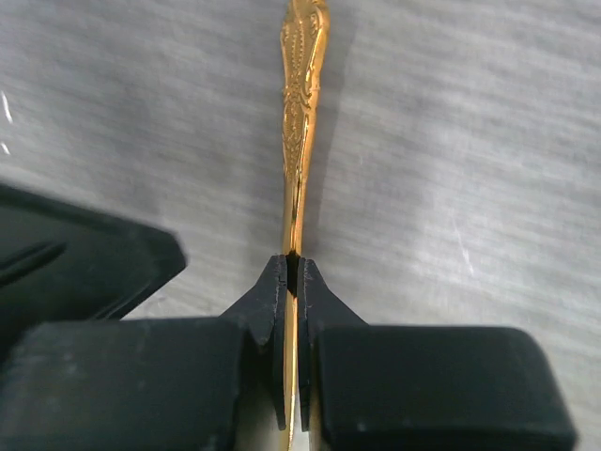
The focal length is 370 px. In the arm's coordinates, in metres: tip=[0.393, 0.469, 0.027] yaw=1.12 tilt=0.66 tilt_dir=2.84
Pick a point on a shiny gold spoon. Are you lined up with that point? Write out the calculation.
Shiny gold spoon: pixel (305, 28)
Spot straight below the gripper: (297, 262)
Offset right in the image ~ 0.004 m
Offset up in the image ~ 0.086 m
Image right, in the arm's axes = (cos(yaw), sin(yaw)) = (cos(1.12), sin(1.12)) = (0.436, 0.900)
Image up, in the arm's axes = (-sin(yaw), cos(yaw)) = (-0.900, 0.436)
Move = offset right * image right + offset up * image up = 0.004 * (0.436, 0.900) + 0.086 * (-0.900, 0.436) = (-0.076, 0.041) m
Target = tip + move = (0.393, 0.469) + (-0.076, 0.041) = (0.317, 0.510) m
Distance to move = sqrt((-0.076)**2 + 0.041**2) = 0.086 m
Lined up (within 0.02 m)? 0.086 >= 0.02, so no
